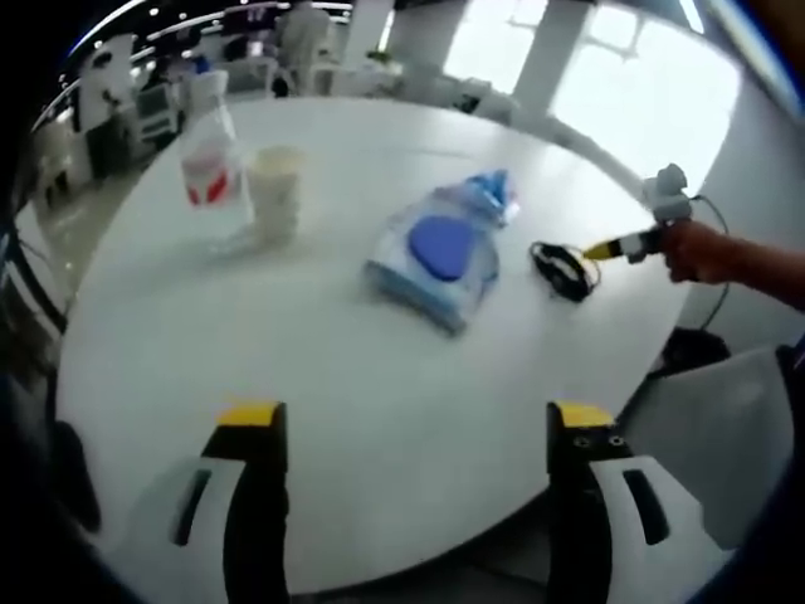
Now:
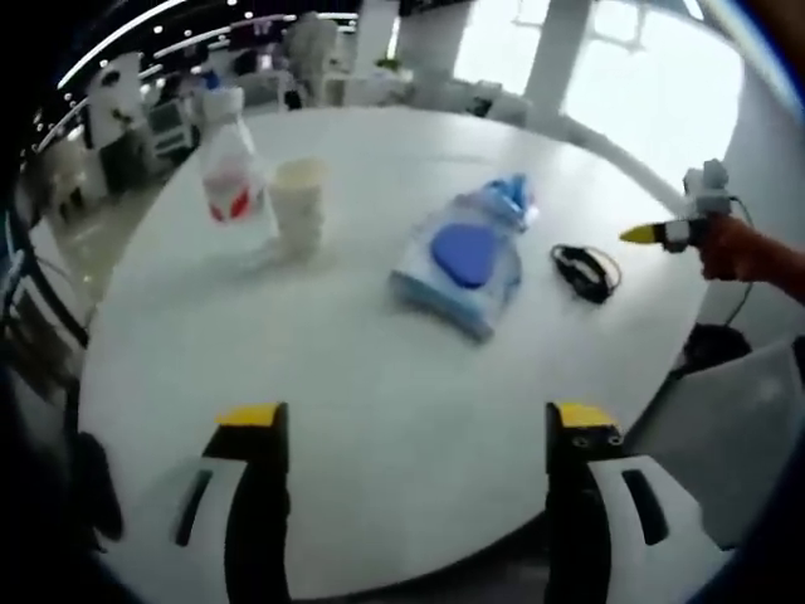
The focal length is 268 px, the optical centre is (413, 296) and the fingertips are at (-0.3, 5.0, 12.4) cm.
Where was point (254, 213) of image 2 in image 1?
[231, 198]
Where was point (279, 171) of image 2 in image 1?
[258, 157]
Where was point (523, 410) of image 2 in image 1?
[502, 407]
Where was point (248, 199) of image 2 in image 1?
[226, 184]
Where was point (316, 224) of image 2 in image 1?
[292, 211]
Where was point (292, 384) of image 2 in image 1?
[270, 374]
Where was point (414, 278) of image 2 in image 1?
[391, 269]
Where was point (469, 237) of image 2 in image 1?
[447, 230]
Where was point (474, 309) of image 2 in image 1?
[450, 302]
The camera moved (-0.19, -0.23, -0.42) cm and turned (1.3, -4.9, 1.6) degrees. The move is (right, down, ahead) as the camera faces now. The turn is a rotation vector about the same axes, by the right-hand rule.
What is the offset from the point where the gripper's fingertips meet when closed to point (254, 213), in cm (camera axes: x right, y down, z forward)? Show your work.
Match in image 1: (231, 198)
Lens distortion: too large to triangulate
Depth ≈ 19.4 cm
Right of the camera ≈ -13.8 cm
Down from the camera ≈ -7.2 cm
Offset = (right, down, depth) - fingertips = (-13.8, -7.2, 19.4) - (-0.3, 5.0, 12.4) = (-13.5, -12.2, 7.0) cm
Would the fingertips close on that exact spot? no
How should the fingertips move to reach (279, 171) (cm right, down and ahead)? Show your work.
Match in image 1: (258, 157)
Lens distortion: too large to triangulate
Depth ≈ 21.0 cm
Right of the camera ≈ -12.6 cm
Down from the camera ≈ -11.8 cm
Offset = (right, down, depth) - fingertips = (-12.6, -11.8, 21.0) - (-0.3, 5.0, 12.4) = (-12.3, -16.8, 8.6) cm
Would the fingertips close on that exact spot? no
